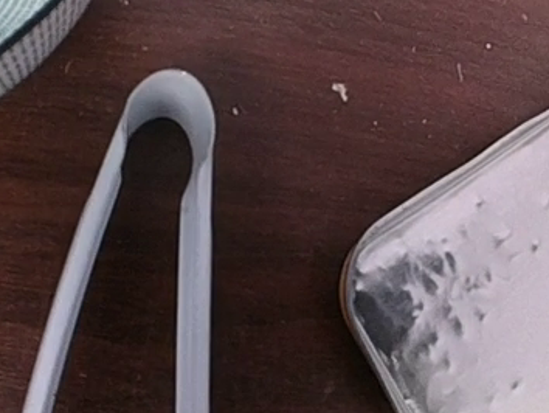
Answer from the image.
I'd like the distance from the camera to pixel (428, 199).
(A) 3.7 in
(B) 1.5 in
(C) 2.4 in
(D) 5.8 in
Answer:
D
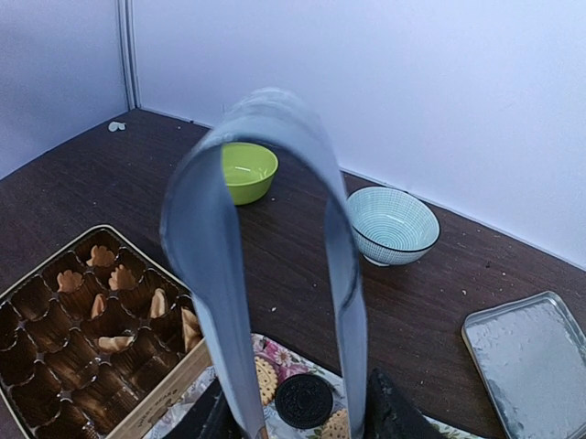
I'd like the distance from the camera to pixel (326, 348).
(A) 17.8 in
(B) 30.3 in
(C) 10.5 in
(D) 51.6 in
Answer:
C
